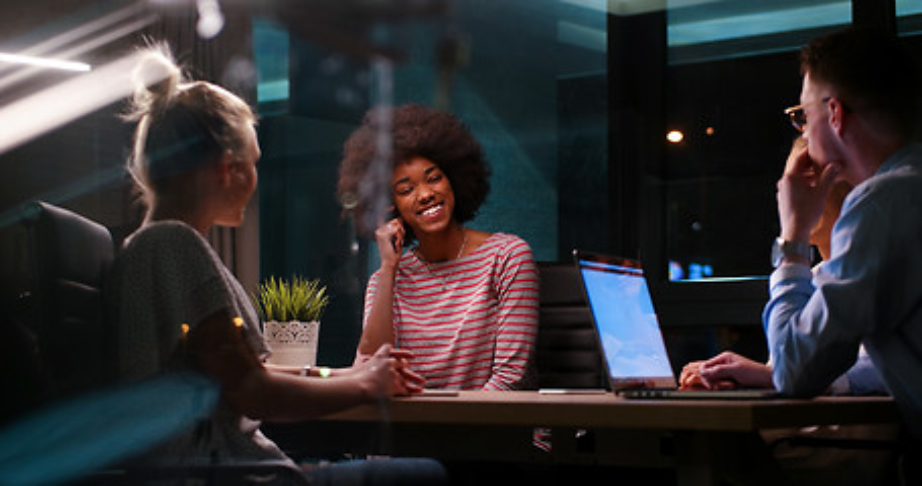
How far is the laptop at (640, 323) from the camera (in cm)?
192.3
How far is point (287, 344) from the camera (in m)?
2.57
